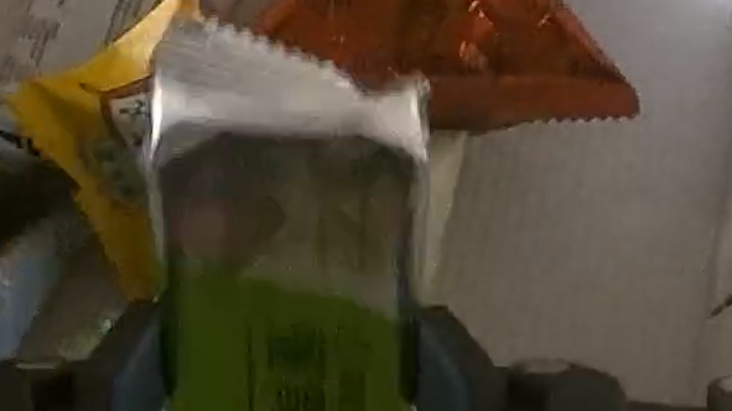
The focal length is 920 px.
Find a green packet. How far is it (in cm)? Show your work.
Position in the image: (286, 181)
Opposite edges: (162, 299), (411, 304)
Apparent size = sqrt((411 - 162)**2 + (304 - 299)**2) = 249 px
Physical size ~ 3.4 cm
Distance from the camera = focal length * physical size / apparent size = 920 * 3.4 / 249 = 12.6 cm
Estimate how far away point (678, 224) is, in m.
0.22
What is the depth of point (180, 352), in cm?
12.6
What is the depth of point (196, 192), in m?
0.12
